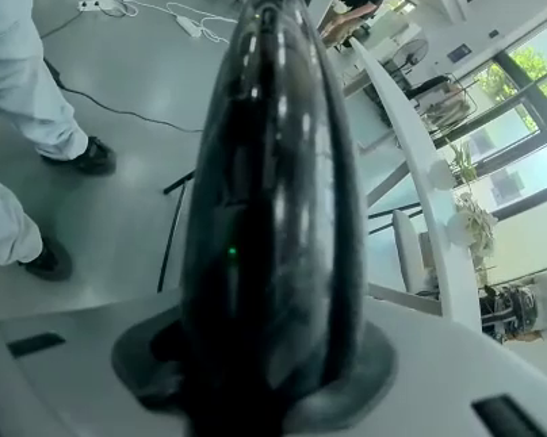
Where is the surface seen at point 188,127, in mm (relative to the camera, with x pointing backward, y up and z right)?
(-904, 446, -427)

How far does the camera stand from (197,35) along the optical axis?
1065mm

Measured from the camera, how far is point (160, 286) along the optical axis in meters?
0.69

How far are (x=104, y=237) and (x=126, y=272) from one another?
0.15 metres

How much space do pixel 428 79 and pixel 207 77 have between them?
14.744 ft

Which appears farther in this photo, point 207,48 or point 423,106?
point 423,106

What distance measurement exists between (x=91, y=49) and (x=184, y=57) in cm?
57.3

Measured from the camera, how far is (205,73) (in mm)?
1046

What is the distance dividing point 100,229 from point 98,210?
72 millimetres

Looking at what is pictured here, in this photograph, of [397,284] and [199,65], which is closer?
[199,65]

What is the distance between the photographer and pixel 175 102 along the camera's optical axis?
0.88m

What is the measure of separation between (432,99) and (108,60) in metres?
4.50

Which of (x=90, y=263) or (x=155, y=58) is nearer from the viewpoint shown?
(x=90, y=263)

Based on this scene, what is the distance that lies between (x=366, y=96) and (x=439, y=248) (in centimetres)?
422.9

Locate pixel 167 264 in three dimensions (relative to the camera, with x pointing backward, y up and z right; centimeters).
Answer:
(-73.1, -18.7, -40.1)

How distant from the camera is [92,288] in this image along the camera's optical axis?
55.4 cm

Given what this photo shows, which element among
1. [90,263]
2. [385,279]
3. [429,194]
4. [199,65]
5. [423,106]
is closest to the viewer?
[429,194]

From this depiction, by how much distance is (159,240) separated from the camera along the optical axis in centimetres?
72.9

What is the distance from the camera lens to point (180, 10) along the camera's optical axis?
103.8 centimetres

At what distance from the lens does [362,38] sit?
148.94 inches

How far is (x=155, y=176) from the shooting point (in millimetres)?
763

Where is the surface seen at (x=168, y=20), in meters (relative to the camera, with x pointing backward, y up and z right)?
(-0.946, 1.414, -0.769)

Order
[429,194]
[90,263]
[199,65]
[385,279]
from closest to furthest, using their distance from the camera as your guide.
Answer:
1. [429,194]
2. [90,263]
3. [199,65]
4. [385,279]
